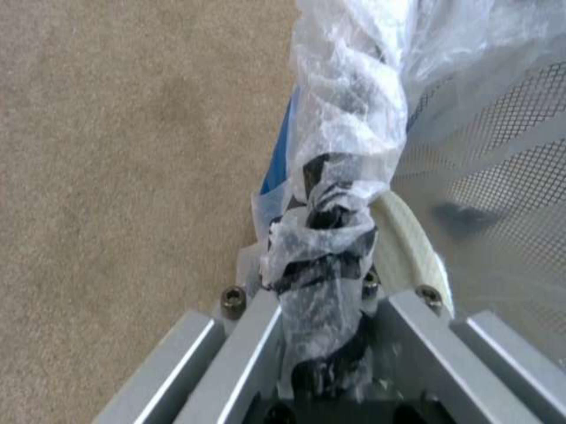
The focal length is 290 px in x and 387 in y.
Q1. The spot at x=222, y=70 vs the spot at x=100, y=112, which is nearer the lens?
A1. The spot at x=100, y=112.

Q2. Can you estimate how far the spot at x=121, y=176 is from the spot at x=3, y=183?
A2. Around 11.6cm.

Q3. Not the pixel distance, the real one: how far is the spot at x=207, y=196 from the spot at x=152, y=195?
A3. Around 6.6cm.

Q4. Quick check: how far is the spot at x=222, y=70 from the spot at x=137, y=164?
A4. Around 15.8cm.

Q5. I'd like the distance from the camera to the spot at x=152, y=195.
A5. Around 35.2cm.

Q6. Along the viewing direction, how far away is the spot at x=207, y=196?
A6. Around 37.4cm.

Q7. Checking: how far is the spot at x=137, y=164 from my camera right now?
A7. Around 35.5cm.

